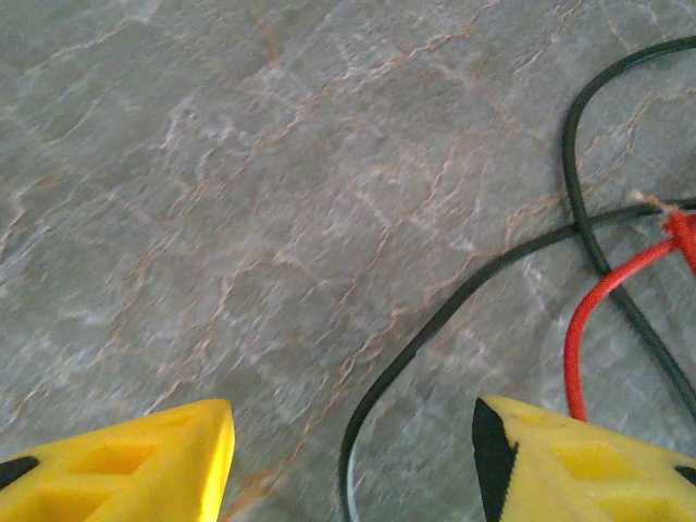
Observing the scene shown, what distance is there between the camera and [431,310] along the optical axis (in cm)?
11.0

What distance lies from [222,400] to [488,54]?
0.114 meters

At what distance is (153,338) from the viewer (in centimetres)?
10.7

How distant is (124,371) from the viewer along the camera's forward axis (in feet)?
0.349

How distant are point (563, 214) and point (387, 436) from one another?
0.244 feet

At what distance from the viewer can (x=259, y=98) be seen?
0.116 metres

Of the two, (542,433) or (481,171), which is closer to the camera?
(542,433)

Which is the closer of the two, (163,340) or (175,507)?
(175,507)

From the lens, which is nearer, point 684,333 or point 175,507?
point 175,507

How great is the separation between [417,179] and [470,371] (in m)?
0.052

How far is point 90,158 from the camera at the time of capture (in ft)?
0.368

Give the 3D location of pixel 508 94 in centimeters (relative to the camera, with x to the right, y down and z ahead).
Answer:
(4.6, -4.7, 11.8)

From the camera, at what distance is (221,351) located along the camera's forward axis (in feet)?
0.353

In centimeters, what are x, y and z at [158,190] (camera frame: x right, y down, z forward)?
(-4.8, -1.9, 11.2)

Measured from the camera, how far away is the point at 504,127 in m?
0.117

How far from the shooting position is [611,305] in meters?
0.112

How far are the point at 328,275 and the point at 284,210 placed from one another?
0.021m

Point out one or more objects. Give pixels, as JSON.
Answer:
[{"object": "black wire", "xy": [438, 317]}]
